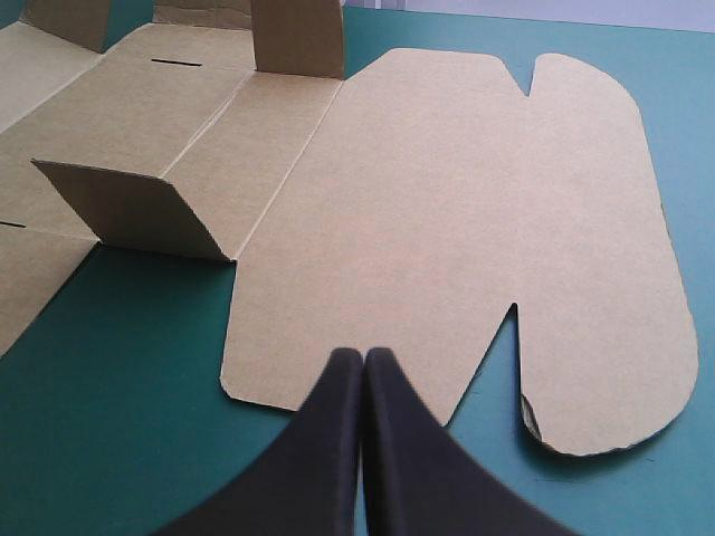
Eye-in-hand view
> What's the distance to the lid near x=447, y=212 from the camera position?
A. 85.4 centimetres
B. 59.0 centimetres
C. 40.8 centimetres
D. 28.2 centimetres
C
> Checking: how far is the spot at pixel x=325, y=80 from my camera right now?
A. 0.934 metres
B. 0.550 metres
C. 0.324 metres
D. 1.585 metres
B
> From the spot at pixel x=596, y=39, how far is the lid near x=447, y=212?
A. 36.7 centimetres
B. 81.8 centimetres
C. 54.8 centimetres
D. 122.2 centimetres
A
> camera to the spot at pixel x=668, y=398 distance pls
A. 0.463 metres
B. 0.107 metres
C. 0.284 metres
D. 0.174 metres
C
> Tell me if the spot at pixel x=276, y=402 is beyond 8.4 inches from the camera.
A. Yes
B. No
A
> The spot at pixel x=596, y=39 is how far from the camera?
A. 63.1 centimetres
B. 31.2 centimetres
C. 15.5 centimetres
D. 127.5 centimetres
A
